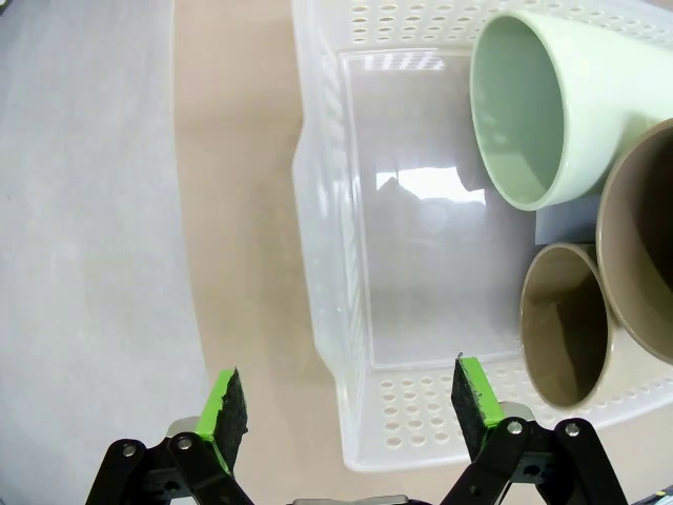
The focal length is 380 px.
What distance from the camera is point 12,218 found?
0.687 m

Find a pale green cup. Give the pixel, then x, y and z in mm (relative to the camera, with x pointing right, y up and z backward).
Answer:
(547, 105), at (129, 91, -186)

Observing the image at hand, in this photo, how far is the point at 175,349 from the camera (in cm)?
73.8

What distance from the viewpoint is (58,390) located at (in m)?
0.782

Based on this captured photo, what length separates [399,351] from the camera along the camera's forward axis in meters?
0.240

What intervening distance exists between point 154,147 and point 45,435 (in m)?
0.906

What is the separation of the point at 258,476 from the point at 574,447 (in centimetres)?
24.2

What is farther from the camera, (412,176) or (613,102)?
(412,176)

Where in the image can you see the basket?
(332,263)

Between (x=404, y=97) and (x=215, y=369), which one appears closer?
(x=404, y=97)

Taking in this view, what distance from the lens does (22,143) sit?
2.113ft

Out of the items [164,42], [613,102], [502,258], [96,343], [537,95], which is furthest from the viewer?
[96,343]

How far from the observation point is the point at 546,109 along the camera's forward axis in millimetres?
187

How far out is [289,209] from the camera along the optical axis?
0.217m

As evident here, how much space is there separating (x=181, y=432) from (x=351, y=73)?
192 millimetres

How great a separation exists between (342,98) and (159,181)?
1.870 ft

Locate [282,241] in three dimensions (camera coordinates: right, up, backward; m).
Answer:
(-0.027, 0.011, -0.221)

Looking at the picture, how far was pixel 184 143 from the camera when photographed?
20.5 cm

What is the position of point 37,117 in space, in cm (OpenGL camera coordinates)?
(-65.6, 32.3, -63.8)
